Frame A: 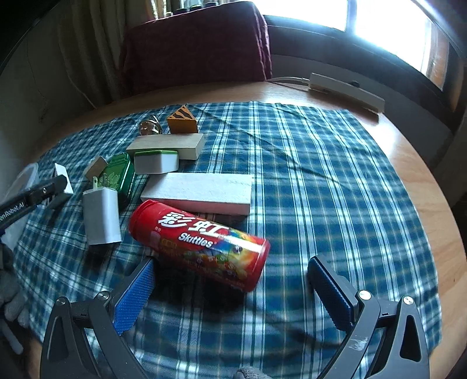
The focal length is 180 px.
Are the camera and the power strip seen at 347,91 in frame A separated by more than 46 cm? no
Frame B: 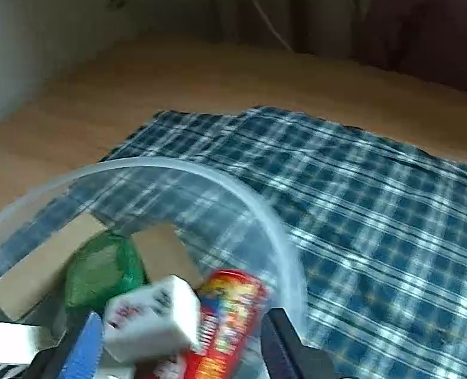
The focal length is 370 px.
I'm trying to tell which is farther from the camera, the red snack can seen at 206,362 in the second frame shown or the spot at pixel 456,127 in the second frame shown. The spot at pixel 456,127 in the second frame shown sits farther back.
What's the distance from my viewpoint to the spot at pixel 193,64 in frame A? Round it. Maybe 34 cm.
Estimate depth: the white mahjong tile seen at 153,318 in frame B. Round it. 13 cm or so.
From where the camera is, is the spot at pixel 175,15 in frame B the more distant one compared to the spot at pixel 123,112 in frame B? yes
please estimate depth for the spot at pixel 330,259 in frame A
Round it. Maybe 10 cm.
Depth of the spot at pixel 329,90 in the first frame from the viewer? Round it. Roughly 29 cm.
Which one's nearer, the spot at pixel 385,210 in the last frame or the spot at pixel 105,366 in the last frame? The spot at pixel 105,366 in the last frame is in front.
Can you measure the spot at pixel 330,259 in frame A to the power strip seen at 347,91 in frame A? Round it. It's about 37 cm.
